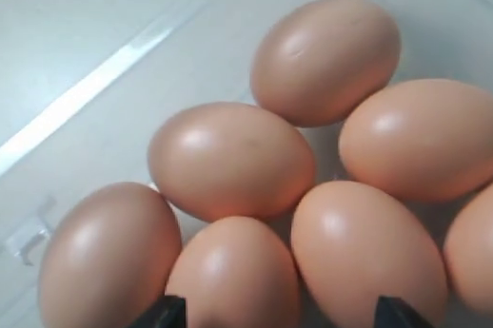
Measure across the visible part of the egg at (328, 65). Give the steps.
True size ≈ 4.0 cm
Edges: (288, 14), (359, 103)
Size in the image = sqrt((359 - 288)^2 + (103 - 14)^2) = 114 px
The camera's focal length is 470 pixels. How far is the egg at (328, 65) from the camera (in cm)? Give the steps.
Distance = focal length * true size / size in the image = 470 * 4.0 / 114 = 16.5 cm
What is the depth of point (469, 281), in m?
0.143
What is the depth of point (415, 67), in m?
0.212
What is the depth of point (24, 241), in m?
0.202
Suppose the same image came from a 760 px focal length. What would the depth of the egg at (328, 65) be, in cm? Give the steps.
Distance = focal length * true size / size in the image = 760 * 4.0 / 114 = 26.7 cm
